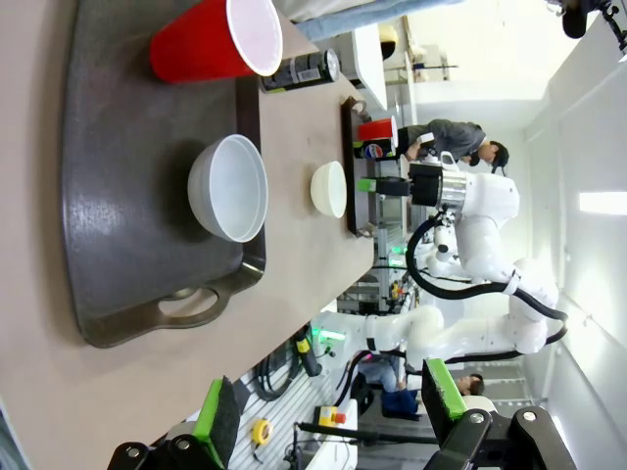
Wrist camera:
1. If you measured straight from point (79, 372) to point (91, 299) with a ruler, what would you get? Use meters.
0.06 m.
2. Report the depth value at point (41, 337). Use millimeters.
197 mm.
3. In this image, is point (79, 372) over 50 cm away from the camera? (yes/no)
No.
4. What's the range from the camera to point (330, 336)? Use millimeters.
1090 mm.
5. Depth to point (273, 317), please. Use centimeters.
55 cm.
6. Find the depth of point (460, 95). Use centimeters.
382 cm.
